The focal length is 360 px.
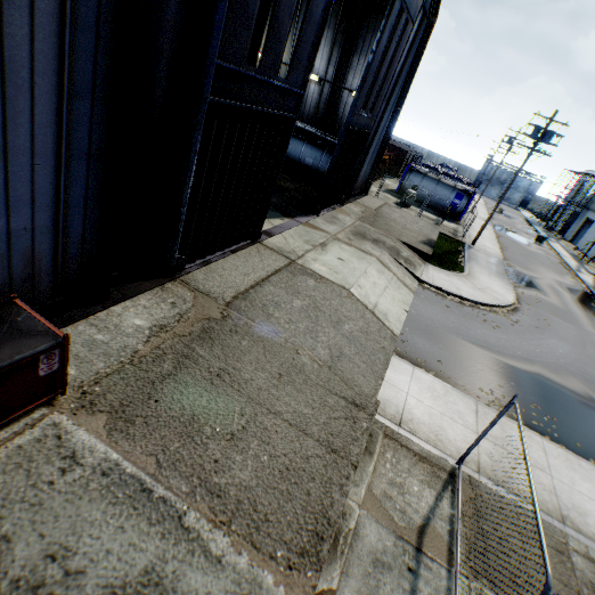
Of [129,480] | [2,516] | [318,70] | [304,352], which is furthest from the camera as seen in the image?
[318,70]

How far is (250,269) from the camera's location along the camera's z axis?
37.3ft

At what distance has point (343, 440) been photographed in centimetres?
695

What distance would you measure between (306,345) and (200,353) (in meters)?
2.66

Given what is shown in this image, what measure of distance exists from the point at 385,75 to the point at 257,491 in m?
19.2

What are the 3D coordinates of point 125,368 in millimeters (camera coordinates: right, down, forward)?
(-3080, 1273, 6670)

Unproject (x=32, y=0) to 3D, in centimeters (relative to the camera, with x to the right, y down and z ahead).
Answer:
(-318, -358, 438)

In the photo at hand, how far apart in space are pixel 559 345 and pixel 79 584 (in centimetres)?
1931

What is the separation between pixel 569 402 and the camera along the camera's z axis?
41.2 feet

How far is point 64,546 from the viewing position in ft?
14.2

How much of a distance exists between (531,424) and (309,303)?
7.48 meters

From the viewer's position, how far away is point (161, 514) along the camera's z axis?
491 cm

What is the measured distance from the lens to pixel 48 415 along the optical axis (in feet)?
18.1

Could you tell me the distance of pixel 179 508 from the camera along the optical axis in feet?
16.5

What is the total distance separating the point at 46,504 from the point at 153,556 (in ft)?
4.81

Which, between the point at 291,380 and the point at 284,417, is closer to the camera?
the point at 284,417

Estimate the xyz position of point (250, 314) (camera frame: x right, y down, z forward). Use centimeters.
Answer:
(-120, 41, 937)

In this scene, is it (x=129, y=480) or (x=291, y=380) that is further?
(x=291, y=380)

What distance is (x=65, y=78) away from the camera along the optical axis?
514cm

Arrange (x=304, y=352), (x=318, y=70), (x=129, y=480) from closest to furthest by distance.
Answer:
(x=129, y=480) → (x=304, y=352) → (x=318, y=70)

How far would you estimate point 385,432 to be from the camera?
8.20m

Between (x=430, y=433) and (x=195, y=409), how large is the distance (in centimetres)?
554

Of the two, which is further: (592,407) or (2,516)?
(592,407)
